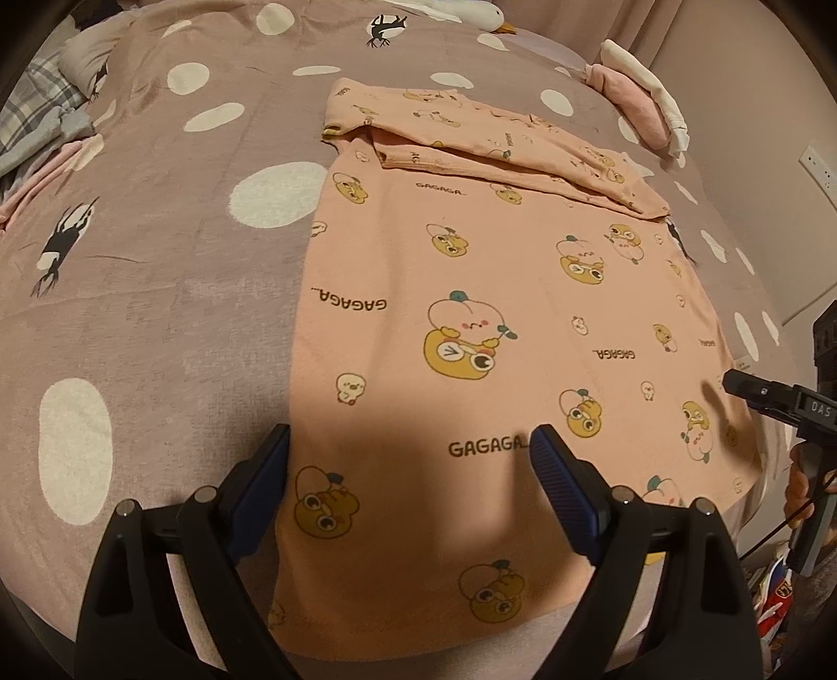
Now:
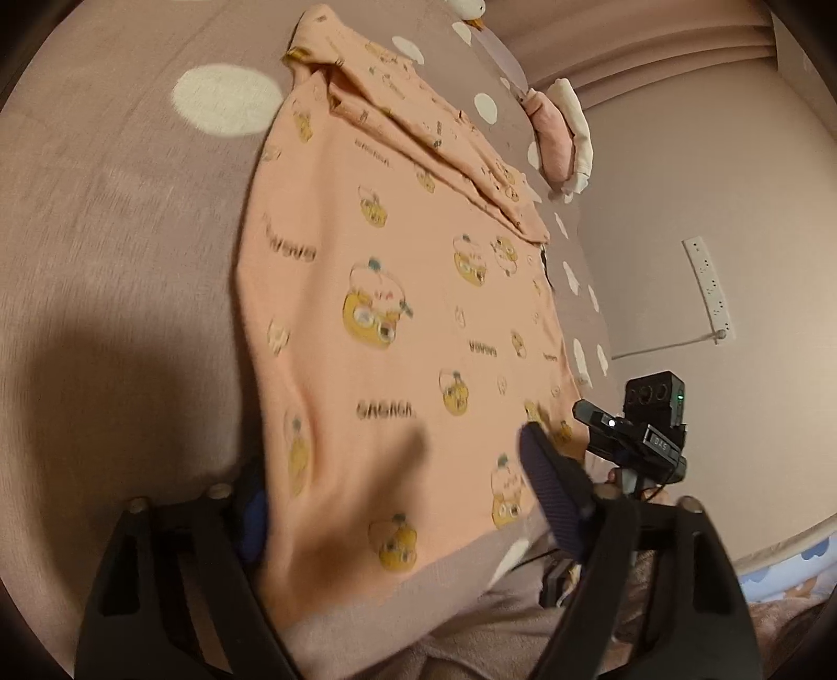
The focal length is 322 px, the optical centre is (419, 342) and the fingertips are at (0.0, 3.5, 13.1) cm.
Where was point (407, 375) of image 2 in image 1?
[515, 404]
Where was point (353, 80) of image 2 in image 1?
[392, 131]
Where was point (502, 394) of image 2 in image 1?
[650, 401]
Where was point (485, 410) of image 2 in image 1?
[627, 425]
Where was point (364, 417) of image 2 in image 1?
[459, 459]
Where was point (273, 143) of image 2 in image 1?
[320, 217]
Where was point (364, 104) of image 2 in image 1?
[413, 148]
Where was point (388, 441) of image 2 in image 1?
[489, 479]
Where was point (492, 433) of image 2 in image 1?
[639, 451]
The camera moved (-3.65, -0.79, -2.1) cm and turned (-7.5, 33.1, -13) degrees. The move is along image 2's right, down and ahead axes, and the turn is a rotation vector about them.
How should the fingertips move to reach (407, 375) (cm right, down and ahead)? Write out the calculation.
Match in image 1: (515, 404)
Lens distortion: small
Corrected for the turn = (515, 404) rotated by (7.5, -33.1, 13) degrees = (313, 359)
Shift in x = 313 − 407 = -94 px
Pixels from centre = 313 − 419 = -106 px
Depth = (focal length × move right − pixels from centre × move ahead) ÷ shift = (322 × (-3.65) − (-106) × (-2.1)) ÷ (-94) = (-1175.3 − 222.6) ÷ (-94) = -1397.9 ÷ (-94) = 14.9 cm
Right of the camera = (x − centre x) × depth ÷ focal length = (407 − 419) × 14.9 ÷ 322 = -0.6 cm
Down from the camera = (y − centre y) × depth ÷ focal length = (375 − 342) × 14.9 ÷ 322 = 1.5 cm
Offset = (right, down, depth) − fingertips = (-0.6, 1.5, 14.9) − (0.0, 3.5, 13.1) = (-0.6, -2.0, 1.8) cm
Would the fingertips close on that exact spot? no
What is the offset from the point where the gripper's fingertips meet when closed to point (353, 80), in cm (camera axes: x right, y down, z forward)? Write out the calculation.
Match in image 1: (392, 131)
Lens distortion: too large to triangulate
Estimated depth ≈ 16.8 cm
Right of the camera ≈ -4.7 cm
Down from the camera ≈ -18.4 cm
Offset = (right, down, depth) − fingertips = (-4.7, -18.4, 16.8) − (0.0, 3.5, 13.1) = (-4.7, -21.9, 3.7) cm
Would the fingertips close on that exact spot? no
